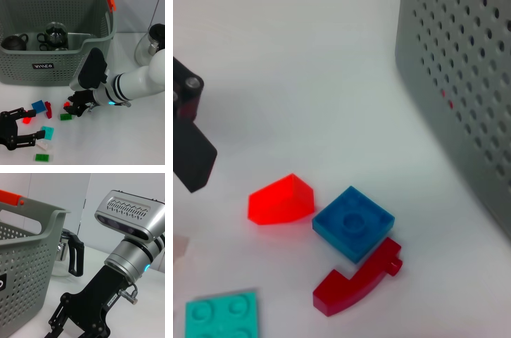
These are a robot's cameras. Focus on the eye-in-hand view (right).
closest to lens, the bin wall at (496,140) or the surface at (173,39): The bin wall at (496,140).
the bin wall at (496,140) to the blue block at (352,222) straight line: 85 mm.
the blue block at (352,222) distance to camera: 229 mm.
range the surface at (187,219) to the surface at (173,39): 177 mm.
the surface at (397,49) depth from viewpoint: 304 mm.
more distant: the surface at (469,165) or the surface at (445,306): The surface at (469,165).
measured depth of the surface at (340,158): 272 mm.
